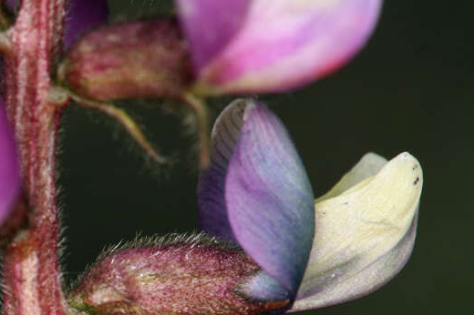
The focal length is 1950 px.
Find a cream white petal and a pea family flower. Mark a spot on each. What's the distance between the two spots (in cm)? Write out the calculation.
Cream white petal: at (363, 232), depth ≈ 7.4 cm
Pea family flower: at (262, 236), depth ≈ 6.9 cm
Offset in the image plane ≈ 0.4 cm
Depth offset = 7.4 - 6.9 = 0.5 cm
Distance = sqrt(offset in the image plane^2 + depth offset^2) = sqrt(0.4^2 + 0.5^2) = 0.6 cm
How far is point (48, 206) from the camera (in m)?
0.070
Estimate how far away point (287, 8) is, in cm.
6.6
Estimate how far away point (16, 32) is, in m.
0.070
